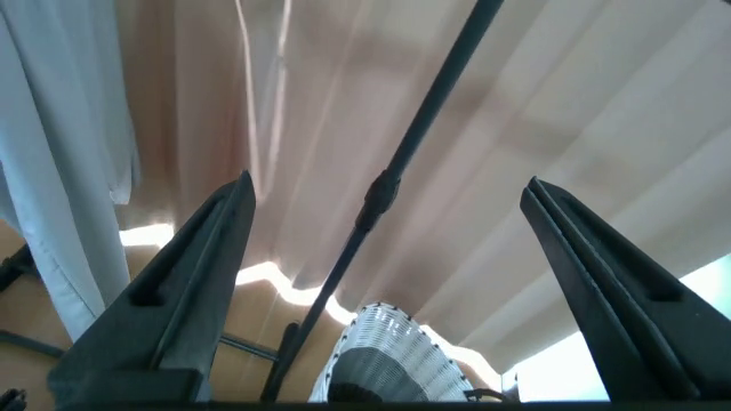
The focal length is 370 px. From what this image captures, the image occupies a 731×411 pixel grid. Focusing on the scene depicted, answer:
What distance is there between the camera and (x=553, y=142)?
0.655m

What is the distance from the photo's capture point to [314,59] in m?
0.595

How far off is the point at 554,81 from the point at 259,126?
0.516 m

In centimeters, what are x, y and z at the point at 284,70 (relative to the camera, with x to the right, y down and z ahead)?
(-13.3, -22.7, 61.4)

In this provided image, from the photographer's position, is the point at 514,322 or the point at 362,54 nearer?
the point at 362,54

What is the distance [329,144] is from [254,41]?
221 mm

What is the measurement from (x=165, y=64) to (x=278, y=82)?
0.203 meters

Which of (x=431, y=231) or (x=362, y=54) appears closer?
(x=362, y=54)

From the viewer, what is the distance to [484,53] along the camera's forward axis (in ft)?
1.845

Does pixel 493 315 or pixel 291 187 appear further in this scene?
pixel 493 315

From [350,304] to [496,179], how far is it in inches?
23.62

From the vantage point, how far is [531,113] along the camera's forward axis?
0.623 meters

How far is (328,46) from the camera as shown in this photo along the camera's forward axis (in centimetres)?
57.8

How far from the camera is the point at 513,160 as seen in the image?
0.691 m

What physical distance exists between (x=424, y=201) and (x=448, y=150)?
138mm

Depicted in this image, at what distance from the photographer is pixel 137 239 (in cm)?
103.6

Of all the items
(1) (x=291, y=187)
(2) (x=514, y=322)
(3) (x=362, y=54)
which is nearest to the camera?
(3) (x=362, y=54)

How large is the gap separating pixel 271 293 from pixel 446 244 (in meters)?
0.516

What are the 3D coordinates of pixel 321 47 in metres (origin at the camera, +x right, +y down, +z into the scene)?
(-0.068, -0.251, 0.580)

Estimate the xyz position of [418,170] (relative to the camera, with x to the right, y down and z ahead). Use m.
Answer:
(0.108, -0.070, 0.732)

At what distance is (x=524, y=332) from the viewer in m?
1.015

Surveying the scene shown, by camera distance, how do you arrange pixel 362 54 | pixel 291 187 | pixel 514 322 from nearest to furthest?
pixel 362 54
pixel 291 187
pixel 514 322

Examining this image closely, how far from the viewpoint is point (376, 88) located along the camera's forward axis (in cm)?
61.6
